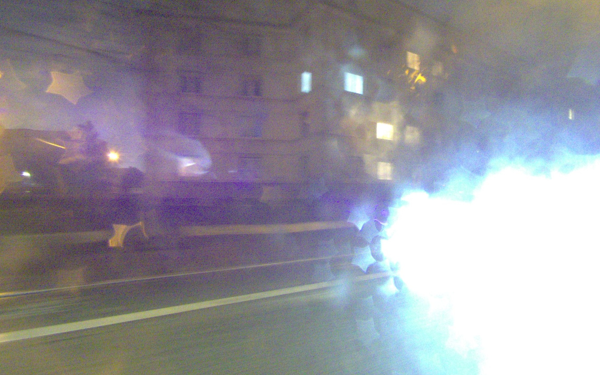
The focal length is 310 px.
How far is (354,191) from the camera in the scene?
2253cm

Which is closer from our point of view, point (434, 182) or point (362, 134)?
point (362, 134)

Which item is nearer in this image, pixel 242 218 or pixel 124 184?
pixel 242 218

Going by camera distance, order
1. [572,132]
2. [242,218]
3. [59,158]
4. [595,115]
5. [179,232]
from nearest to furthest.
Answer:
[179,232]
[242,218]
[59,158]
[595,115]
[572,132]

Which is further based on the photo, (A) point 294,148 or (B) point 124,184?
(B) point 124,184

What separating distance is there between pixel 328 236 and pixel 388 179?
15.1 metres

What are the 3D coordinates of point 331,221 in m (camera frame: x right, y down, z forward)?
(1.29, 1.32, 12.66)

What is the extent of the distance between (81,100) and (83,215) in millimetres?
2977

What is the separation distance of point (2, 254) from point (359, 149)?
19.5 meters

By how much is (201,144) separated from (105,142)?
10.4 m

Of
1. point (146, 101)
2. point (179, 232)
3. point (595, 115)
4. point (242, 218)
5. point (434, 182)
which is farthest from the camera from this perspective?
point (434, 182)

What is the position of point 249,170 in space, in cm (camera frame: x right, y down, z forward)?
(-382, -122, 2396)

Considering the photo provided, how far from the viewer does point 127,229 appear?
9.15m

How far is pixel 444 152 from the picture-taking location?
27.9m

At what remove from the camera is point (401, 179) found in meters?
25.0

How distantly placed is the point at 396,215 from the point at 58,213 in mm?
12838

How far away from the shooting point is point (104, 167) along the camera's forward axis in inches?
509

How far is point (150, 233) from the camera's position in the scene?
8660mm

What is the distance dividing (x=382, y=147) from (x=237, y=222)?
53.1 feet

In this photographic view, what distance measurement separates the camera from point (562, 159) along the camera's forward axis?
40729mm

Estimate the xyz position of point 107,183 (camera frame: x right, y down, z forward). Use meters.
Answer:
(-7.94, -0.15, 13.12)

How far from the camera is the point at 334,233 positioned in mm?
10851

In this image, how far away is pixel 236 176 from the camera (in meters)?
23.6
